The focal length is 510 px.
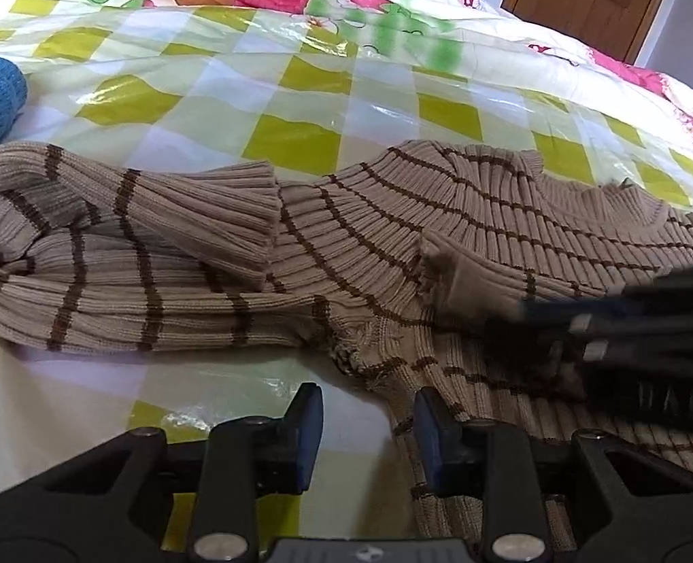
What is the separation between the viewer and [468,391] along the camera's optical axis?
18.2cm

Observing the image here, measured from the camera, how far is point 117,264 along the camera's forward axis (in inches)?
6.83

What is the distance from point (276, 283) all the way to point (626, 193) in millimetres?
303

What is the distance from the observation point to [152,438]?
0.300 feet

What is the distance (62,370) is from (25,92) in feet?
0.626

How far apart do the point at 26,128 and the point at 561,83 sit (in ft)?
1.740

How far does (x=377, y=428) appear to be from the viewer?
0.168m

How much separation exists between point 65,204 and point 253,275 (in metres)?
0.076

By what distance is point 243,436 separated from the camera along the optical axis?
0.094 m

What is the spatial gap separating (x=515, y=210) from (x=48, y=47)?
0.385 m

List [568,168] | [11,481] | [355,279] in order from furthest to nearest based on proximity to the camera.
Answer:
1. [568,168]
2. [355,279]
3. [11,481]

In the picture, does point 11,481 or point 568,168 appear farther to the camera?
point 568,168

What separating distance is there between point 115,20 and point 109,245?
333mm

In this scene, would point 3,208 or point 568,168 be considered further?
point 568,168

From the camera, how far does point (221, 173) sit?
0.712ft

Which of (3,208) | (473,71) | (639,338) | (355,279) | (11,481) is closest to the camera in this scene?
(11,481)

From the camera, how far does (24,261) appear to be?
0.165 m

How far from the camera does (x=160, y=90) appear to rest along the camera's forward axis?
302mm

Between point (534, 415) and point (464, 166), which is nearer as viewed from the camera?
point (534, 415)

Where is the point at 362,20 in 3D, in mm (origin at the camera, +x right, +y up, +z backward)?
(16, 284, -501)

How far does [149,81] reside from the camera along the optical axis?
307 mm

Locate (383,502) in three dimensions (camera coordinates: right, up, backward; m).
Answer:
(0.011, -0.068, -0.147)

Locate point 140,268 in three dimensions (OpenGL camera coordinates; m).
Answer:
(-0.076, 0.005, -0.176)
